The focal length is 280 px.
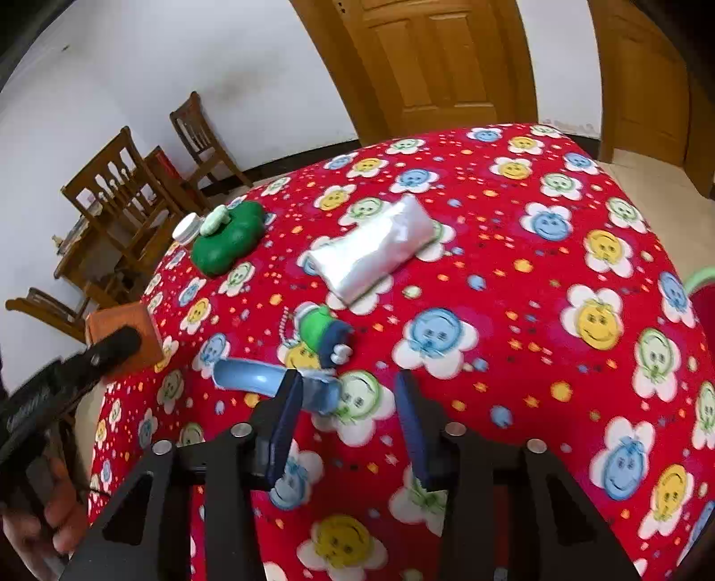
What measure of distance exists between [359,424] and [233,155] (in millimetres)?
2175

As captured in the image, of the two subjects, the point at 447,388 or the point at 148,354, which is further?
the point at 148,354

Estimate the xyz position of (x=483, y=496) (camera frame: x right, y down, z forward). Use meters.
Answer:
(0.031, 0.044, 0.047)

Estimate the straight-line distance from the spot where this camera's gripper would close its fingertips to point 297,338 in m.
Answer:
0.051

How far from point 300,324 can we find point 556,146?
10.92 inches

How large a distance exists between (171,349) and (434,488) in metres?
0.241

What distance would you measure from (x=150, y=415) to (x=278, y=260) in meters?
0.179

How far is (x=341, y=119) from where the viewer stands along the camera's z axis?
4.232 ft

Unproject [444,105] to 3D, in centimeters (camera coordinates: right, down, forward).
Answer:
(51.3, -109.7, 116.3)

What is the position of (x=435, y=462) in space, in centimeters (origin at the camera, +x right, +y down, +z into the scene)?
(2.3, 4.3, 6.4)

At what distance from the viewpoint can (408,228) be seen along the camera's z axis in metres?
0.147

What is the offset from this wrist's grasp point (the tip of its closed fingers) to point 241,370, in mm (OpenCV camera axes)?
(-63, 0, 15)

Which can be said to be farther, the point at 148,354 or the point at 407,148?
the point at 407,148

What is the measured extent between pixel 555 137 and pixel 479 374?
0.862ft

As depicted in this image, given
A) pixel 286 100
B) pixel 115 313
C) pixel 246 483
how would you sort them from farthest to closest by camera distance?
pixel 286 100 > pixel 115 313 > pixel 246 483

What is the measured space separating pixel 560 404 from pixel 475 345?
51 mm

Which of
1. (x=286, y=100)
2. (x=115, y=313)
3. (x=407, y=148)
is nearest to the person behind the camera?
(x=115, y=313)

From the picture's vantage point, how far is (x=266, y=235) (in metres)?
0.249

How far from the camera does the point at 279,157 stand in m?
1.655

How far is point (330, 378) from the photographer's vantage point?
0.126 metres

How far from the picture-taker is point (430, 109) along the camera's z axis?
121.4 centimetres

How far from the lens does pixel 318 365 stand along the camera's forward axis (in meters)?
0.146

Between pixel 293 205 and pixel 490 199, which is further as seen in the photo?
pixel 293 205

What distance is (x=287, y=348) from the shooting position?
16.2 centimetres

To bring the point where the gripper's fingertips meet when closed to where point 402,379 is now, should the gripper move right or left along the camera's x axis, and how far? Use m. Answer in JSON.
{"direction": "right", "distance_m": 0.019}

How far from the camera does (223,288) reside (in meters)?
0.230

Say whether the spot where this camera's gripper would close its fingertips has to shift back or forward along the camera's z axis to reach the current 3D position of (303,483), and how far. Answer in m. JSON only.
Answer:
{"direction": "back", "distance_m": 0.020}
